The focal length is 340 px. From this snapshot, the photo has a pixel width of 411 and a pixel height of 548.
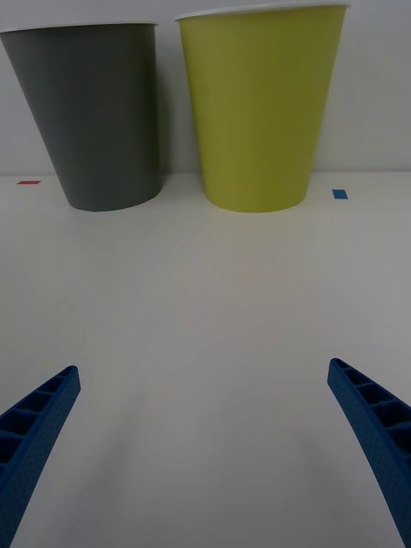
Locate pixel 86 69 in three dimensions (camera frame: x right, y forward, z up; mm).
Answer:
(-138, 391, 242)

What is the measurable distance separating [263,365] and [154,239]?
233 mm

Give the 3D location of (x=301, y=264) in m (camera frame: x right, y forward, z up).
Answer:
(0.105, 0.360, 0.011)

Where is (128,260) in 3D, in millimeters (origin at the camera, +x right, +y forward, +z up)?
(-87, 389, 16)

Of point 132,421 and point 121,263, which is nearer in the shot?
point 132,421

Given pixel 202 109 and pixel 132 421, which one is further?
pixel 202 109

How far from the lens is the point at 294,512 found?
0.173 meters

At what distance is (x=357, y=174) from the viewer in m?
0.578

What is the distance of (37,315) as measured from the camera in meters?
0.316

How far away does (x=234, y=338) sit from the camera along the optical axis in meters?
0.277

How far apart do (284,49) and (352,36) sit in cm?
21.0

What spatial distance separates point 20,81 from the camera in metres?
0.425

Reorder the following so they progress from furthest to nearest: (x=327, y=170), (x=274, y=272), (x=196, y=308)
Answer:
(x=327, y=170)
(x=274, y=272)
(x=196, y=308)

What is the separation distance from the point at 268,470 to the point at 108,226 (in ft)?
1.211

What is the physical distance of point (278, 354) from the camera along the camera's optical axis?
0.260 meters

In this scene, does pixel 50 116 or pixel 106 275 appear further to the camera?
pixel 50 116

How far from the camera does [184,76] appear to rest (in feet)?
1.768

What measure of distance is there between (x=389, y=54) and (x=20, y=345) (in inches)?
23.89

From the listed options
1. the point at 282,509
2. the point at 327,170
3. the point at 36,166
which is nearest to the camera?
the point at 282,509

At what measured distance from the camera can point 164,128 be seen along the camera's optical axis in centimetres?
59.4

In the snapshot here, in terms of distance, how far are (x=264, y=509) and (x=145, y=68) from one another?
48.4cm

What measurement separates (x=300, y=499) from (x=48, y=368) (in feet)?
0.653

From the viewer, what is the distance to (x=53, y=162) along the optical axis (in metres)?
0.494
